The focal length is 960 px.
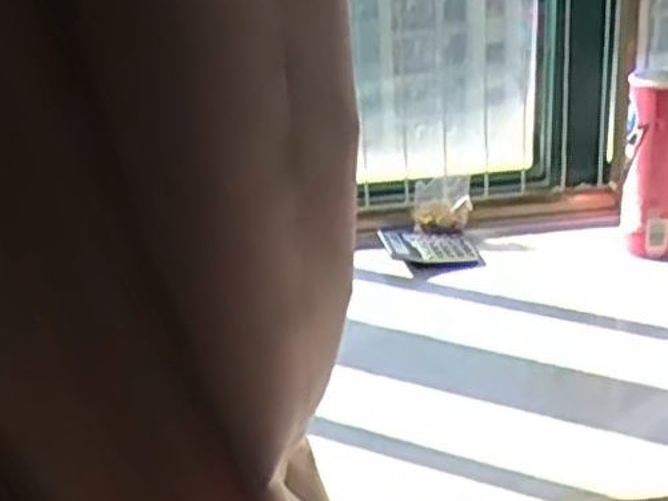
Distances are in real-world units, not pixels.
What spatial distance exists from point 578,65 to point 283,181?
752 millimetres

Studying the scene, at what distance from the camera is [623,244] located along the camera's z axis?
1.144m

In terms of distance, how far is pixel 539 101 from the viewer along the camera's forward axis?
49.88 inches

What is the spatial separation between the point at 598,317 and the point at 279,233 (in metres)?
0.739

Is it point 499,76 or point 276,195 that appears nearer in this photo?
point 276,195

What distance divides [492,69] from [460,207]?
0.185 metres

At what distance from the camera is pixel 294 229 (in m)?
0.466

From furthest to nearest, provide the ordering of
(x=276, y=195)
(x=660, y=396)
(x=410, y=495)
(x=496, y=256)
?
(x=496, y=256) → (x=410, y=495) → (x=660, y=396) → (x=276, y=195)

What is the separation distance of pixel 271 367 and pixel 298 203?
9.2cm

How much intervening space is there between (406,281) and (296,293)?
1.964ft

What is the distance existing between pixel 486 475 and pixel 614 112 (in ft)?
1.813

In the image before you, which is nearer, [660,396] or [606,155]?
[660,396]

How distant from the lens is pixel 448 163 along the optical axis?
1212 mm

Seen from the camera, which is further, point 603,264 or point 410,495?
point 603,264

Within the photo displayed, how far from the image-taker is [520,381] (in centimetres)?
87.6

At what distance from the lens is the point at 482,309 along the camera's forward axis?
3.586 feet

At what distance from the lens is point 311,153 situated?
0.456 m

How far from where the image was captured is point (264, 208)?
18.04 inches

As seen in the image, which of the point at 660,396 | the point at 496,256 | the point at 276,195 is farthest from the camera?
the point at 496,256

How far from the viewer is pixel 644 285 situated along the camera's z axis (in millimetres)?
1139

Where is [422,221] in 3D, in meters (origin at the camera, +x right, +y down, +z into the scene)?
(0.107, -0.035, 1.170)

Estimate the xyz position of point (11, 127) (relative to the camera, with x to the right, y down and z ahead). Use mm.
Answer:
(-152, -58, 451)

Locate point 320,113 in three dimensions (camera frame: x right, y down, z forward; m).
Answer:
(-0.006, -0.064, 0.450)
